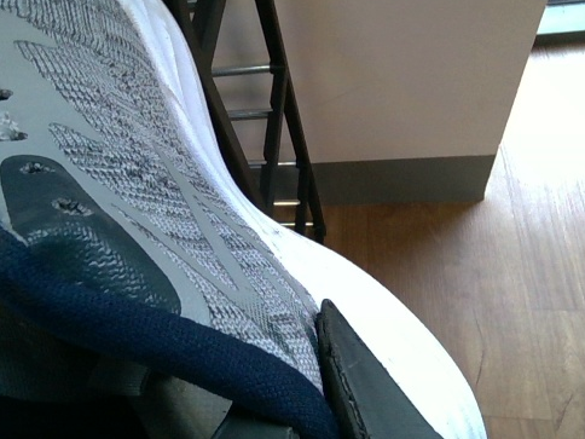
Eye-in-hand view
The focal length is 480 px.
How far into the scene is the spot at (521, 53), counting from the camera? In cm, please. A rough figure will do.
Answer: Approx. 51 cm
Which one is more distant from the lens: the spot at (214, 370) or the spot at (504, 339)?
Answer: The spot at (504, 339)
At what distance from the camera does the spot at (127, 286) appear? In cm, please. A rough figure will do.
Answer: Approx. 7 cm
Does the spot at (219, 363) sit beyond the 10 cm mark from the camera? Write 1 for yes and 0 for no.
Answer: 0
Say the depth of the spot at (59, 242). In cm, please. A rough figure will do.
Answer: Approx. 7 cm
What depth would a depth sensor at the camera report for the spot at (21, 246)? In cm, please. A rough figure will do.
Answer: Approx. 6 cm
